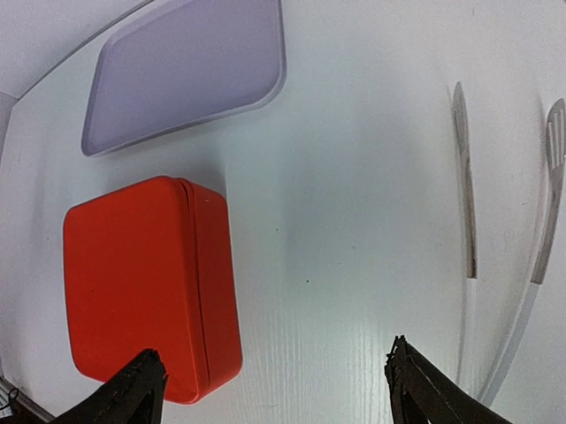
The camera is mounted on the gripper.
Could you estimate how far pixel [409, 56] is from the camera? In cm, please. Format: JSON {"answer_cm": 23.5}
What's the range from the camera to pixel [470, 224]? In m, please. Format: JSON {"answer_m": 0.204}
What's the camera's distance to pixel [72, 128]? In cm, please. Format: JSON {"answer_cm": 40.4}
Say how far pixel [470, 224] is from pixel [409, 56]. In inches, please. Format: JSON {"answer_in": 6.2}
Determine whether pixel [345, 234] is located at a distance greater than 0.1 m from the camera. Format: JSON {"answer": true}
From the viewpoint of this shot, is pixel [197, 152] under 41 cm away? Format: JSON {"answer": true}
